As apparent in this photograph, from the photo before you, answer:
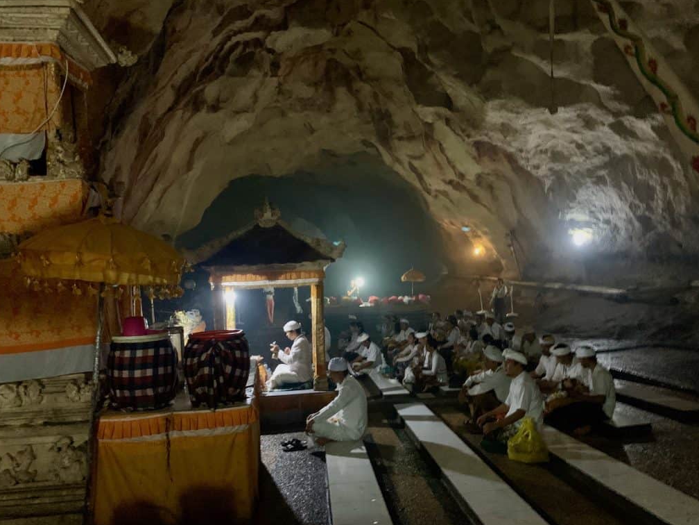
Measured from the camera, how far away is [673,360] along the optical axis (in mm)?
10947

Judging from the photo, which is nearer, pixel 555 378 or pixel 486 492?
pixel 486 492

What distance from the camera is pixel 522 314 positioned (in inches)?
730

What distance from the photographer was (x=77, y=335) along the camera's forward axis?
4.85 meters

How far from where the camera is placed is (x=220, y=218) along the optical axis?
25047 mm

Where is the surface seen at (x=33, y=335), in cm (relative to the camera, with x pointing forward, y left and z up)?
(474, 307, -71)

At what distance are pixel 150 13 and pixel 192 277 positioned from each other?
1041 centimetres

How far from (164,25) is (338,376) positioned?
313 inches

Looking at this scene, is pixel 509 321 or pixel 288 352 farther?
pixel 509 321

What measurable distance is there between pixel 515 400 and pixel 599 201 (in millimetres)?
9882

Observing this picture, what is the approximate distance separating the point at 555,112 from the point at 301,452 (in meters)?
7.99

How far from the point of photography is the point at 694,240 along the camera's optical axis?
12.3m

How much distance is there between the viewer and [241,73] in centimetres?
1373

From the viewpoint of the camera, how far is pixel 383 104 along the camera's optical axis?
17.0 metres

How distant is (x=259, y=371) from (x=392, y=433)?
282cm

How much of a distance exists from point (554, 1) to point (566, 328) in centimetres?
924

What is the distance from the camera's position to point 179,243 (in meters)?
22.8

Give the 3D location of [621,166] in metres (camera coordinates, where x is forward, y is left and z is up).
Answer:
(13.00, -7.24, 2.55)

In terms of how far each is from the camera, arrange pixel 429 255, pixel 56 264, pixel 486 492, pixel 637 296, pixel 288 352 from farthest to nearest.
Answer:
pixel 429 255 → pixel 637 296 → pixel 288 352 → pixel 486 492 → pixel 56 264

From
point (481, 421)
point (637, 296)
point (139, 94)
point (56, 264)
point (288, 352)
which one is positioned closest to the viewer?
point (56, 264)

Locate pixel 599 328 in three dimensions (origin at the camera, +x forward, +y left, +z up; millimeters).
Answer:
(14463, -7399, -1961)

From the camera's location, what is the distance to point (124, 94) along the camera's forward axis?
347 inches

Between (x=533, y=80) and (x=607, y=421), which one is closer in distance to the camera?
(x=607, y=421)
